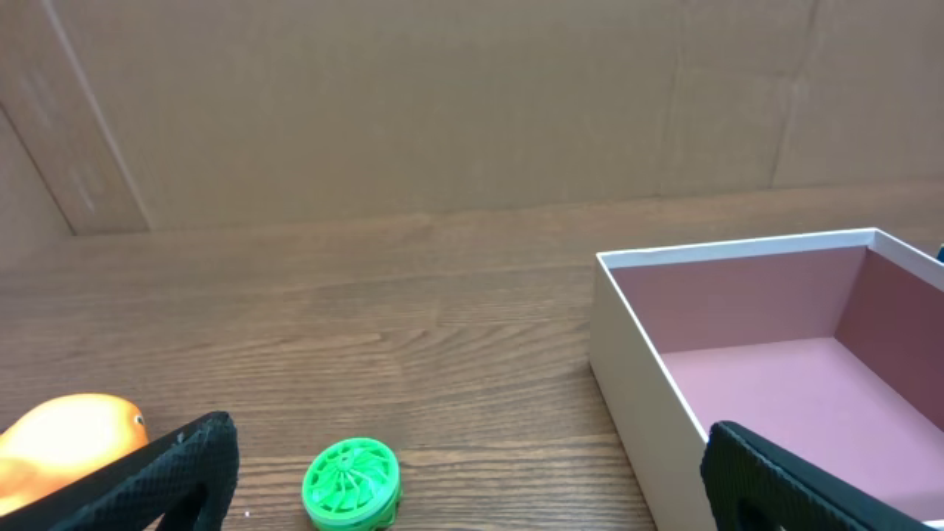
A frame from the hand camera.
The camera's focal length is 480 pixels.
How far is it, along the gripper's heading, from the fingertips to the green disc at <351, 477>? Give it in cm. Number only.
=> 10.6
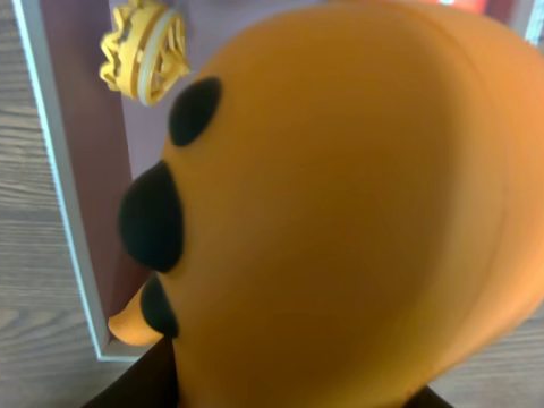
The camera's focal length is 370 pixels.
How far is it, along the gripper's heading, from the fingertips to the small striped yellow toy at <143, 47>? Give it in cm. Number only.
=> 11.5
